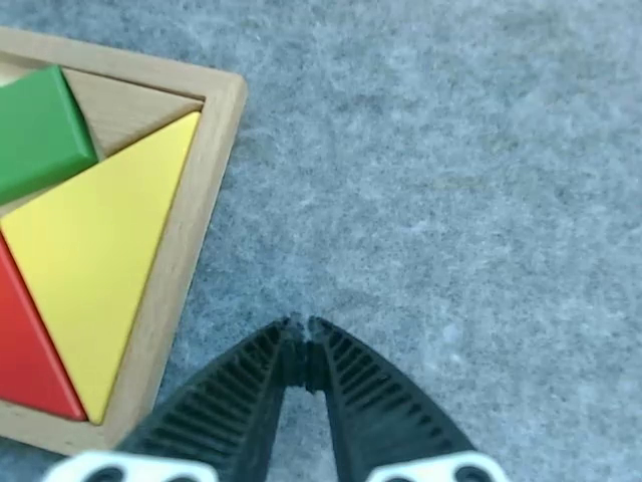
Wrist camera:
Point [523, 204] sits 14.3cm from the camera.
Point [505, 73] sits 15.2cm from the camera.
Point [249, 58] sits 15.5cm from the camera.
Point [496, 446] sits 12.9cm from the camera.
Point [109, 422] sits 12.5cm from the camera.
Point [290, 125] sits 14.9cm from the camera.
